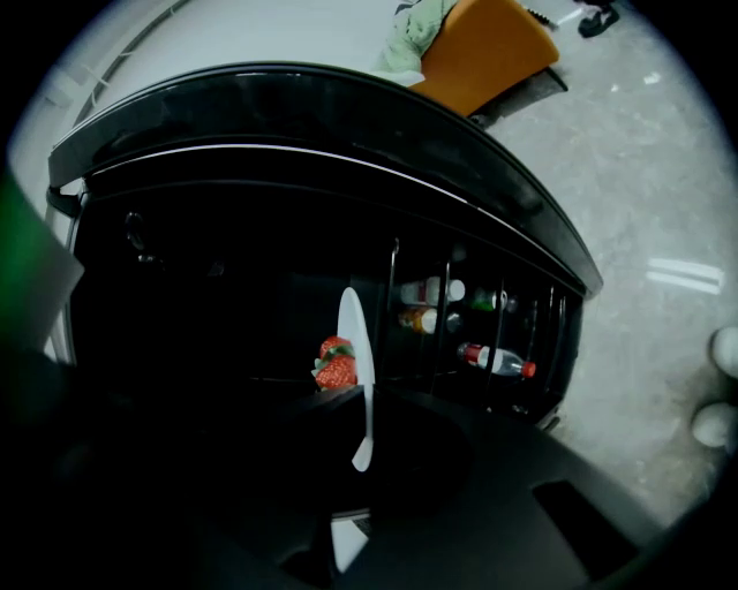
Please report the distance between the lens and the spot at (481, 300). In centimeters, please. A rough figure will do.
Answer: 38 centimeters
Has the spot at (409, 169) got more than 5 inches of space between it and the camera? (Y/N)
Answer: N
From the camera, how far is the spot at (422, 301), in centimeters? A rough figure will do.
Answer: 37 centimeters
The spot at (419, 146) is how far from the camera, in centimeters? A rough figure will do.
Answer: 8 centimeters
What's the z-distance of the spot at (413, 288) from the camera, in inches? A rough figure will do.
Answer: 15 inches
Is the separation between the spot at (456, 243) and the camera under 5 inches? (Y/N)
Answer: N
